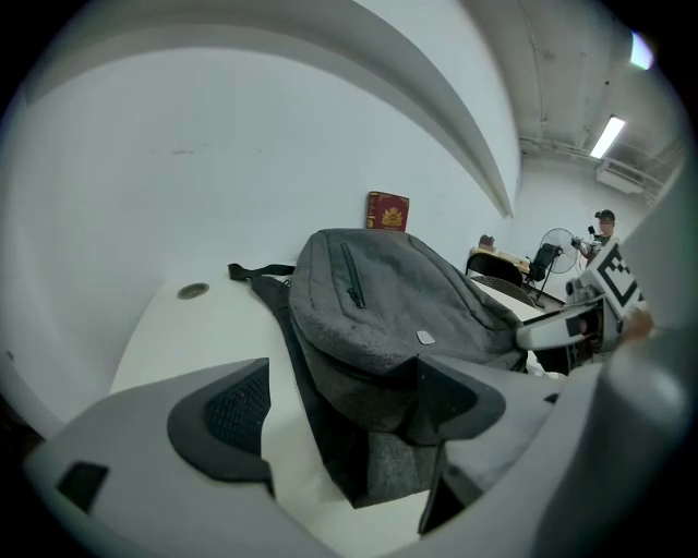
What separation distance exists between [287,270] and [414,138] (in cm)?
73.8

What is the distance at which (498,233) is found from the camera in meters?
2.419

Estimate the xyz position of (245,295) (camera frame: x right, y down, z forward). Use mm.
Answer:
(-193, 33, 284)

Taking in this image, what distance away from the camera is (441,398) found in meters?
0.062

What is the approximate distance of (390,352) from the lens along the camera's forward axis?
0.305 feet

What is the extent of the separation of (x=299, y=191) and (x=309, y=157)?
97 mm

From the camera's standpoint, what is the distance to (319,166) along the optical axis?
399 mm

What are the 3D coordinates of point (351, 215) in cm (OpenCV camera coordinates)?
(1.4, -21.1, 52.6)

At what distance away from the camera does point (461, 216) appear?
1078mm

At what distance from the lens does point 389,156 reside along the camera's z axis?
0.516 meters

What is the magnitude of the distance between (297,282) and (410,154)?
0.723 metres

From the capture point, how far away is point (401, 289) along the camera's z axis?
0.842 feet

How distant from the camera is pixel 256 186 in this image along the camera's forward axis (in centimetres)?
33.3

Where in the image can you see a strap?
(253, 269)

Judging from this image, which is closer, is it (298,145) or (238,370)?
(238,370)

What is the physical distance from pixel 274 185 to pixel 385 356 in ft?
1.420

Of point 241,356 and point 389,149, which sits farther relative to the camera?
point 389,149

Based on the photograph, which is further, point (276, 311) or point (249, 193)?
point (249, 193)
